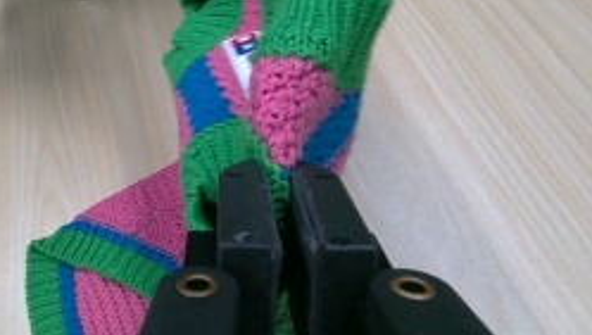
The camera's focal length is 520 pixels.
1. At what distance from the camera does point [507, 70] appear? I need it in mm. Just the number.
313
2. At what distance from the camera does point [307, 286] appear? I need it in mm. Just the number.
79
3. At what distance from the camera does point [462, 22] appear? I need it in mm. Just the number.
335
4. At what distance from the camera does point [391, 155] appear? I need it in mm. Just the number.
282
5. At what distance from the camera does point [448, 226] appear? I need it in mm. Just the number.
259
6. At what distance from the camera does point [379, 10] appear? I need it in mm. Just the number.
156
